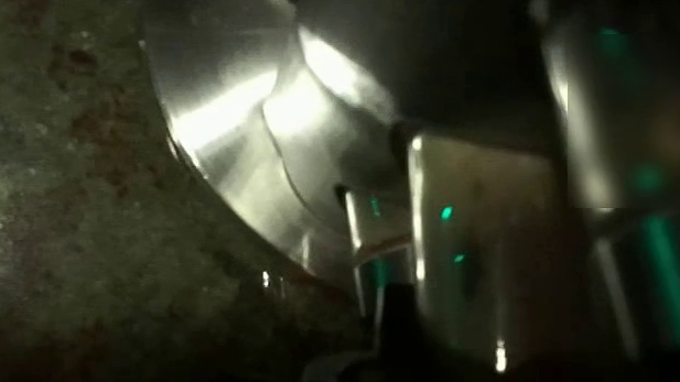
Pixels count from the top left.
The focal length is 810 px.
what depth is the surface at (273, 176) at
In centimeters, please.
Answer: 23.6cm
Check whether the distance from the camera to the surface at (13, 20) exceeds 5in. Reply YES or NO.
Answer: YES
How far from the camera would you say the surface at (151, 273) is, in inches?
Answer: 9.8in
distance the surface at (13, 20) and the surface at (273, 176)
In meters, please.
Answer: 0.095m
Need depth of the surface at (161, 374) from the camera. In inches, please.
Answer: 9.6in
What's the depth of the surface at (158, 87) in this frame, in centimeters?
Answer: 24.6cm
